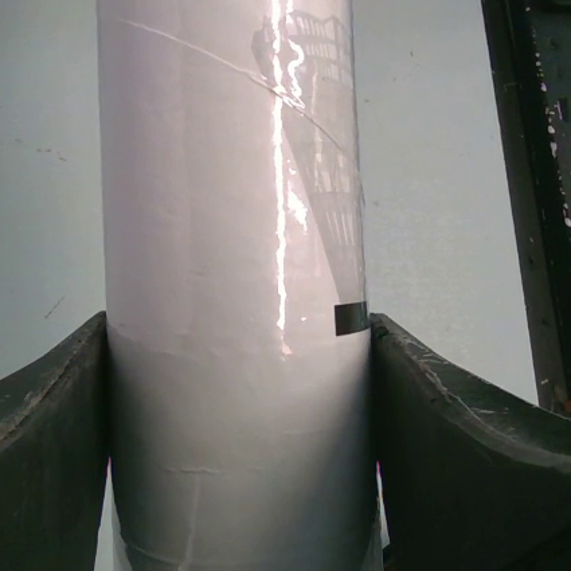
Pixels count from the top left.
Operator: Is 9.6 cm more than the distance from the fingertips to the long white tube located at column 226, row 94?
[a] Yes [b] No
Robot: a
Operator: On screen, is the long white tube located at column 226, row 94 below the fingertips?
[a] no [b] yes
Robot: a
